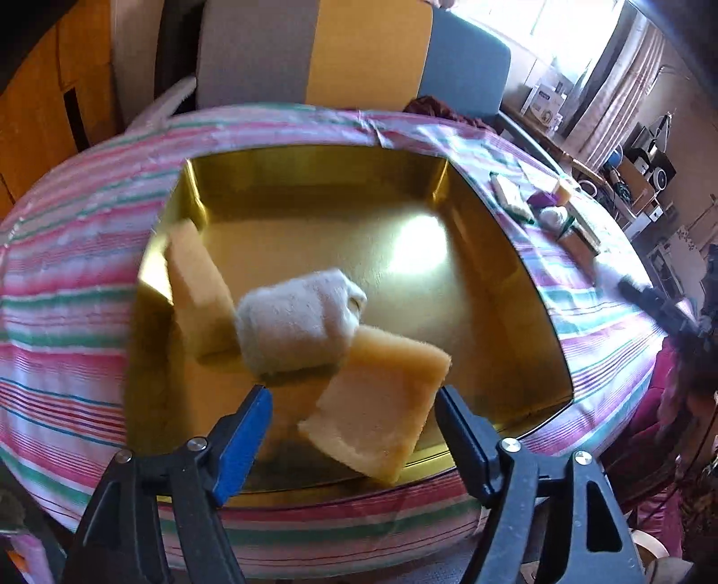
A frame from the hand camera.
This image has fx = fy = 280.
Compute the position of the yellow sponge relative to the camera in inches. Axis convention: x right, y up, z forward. [0.5, -1.7, 5.1]
